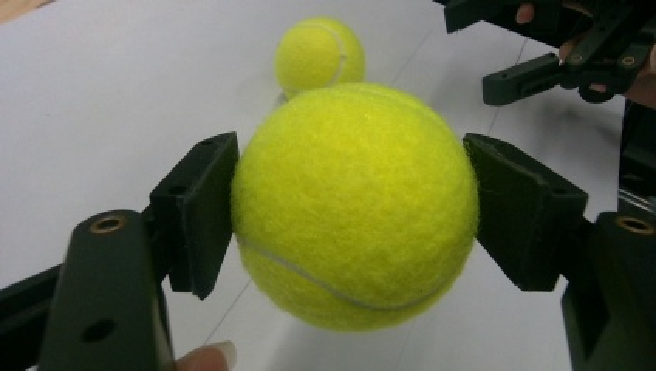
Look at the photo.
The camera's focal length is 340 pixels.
What's the camera depth reading for the yellow tennis ball seen at [351, 204]? Measure in cm. Roughly is fine.
Answer: 6 centimeters
Calculate the distance from the yellow tennis ball seen at [351, 204] to pixel [420, 339]. Measure in cm. Roughly is fine.
Answer: 16 centimeters
Quick one: how much further out is pixel [511, 39] than pixel [42, 198]? Measure in cm. Roughly is fine.
Answer: 17 centimeters
Checking: how far is pixel [582, 316] from my camera right now? Measure in cm. Roughly is fine.
Answer: 7 centimeters
Compared to pixel [313, 96], how much farther from the lens is pixel [420, 339]? Measure in cm. Roughly is fine.
Answer: 12 centimeters
How far off is pixel [599, 101] from whoever took this picture? Measure in cm. Roughly is fine.
Answer: 28 centimeters
